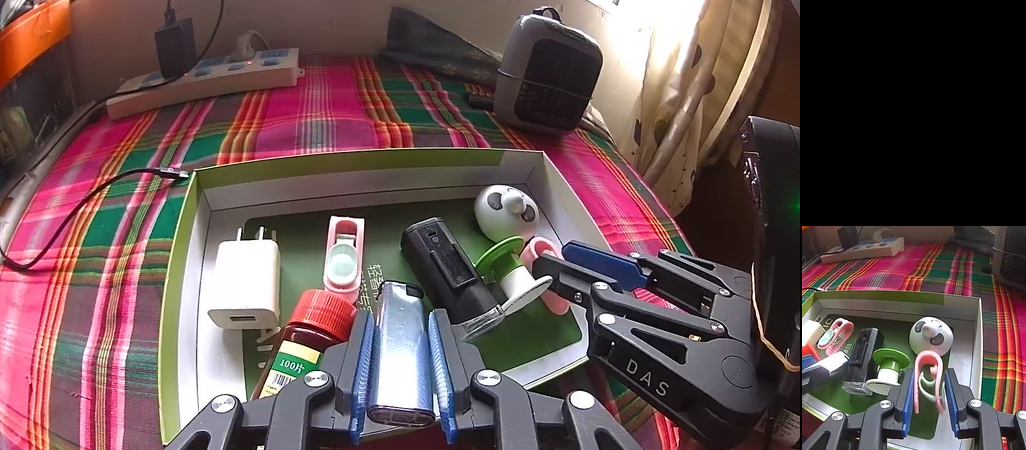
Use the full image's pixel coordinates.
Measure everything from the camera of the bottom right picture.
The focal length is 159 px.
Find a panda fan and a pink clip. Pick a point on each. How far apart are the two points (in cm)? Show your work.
Panda fan: pixel (930, 335), depth ≈ 14.4 cm
Pink clip: pixel (929, 380), depth ≈ 12.8 cm
Offset in the image plane ≈ 3.7 cm
Depth offset = 14.4 − 12.8 = 1.6 cm
Total distance = √(offset in the image plane² + depth offset²) = √(3.7² + 1.6²) = 4.0 cm
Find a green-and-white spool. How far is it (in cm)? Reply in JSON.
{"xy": [888, 370], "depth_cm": 12.5}
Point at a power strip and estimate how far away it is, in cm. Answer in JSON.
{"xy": [862, 250], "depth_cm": 32.7}
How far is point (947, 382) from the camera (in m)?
0.104
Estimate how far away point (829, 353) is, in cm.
15.6
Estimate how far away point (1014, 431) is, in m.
0.060
